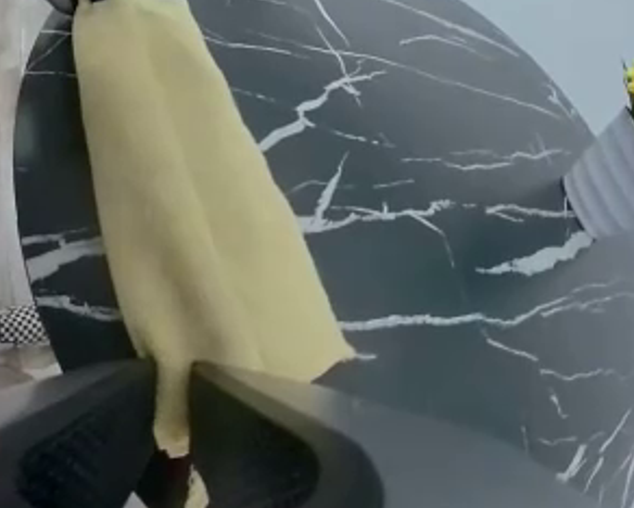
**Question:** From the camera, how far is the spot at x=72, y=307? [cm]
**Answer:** 9.6 centimeters

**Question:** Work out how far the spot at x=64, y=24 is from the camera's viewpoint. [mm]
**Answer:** 134 millimeters

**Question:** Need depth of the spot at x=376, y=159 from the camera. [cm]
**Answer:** 20.3 centimeters

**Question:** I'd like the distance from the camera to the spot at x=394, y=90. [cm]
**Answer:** 25.0 centimeters

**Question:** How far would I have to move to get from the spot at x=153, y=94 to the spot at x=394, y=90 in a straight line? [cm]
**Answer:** 18.9 centimeters

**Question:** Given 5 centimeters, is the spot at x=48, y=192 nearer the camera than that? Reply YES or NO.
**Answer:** NO

